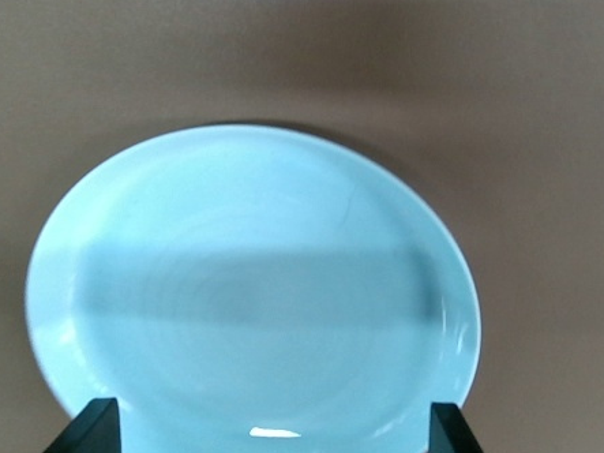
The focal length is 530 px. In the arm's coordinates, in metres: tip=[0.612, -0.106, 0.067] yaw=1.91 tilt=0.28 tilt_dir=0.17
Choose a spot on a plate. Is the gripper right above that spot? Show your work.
Plate: pixel (250, 310)
Where the gripper would land: (295, 300)
Offset right in the image ≈ -0.020 m
Offset up in the image ≈ -0.006 m
Image right, in the arm's axes = (cos(yaw), sin(yaw)) = (cos(1.91), sin(1.91)) = (-0.333, 0.943)
Image up, in the arm's axes = (-sin(yaw), cos(yaw)) = (-0.943, -0.333)
Move = offset right × image right + offset up × image up = -0.020 × (-0.333, 0.943) + (-0.006) × (-0.943, -0.333) = (0.012, -0.017) m
New position = tip + move = (0.612, -0.106) + (0.012, -0.017) = (0.624, -0.123) m
Distance to move = √(0.012² + (-0.017)²) = 0.021 m
Lined up (within 0.02 m)? 0.021 ≥ 0.02, so no
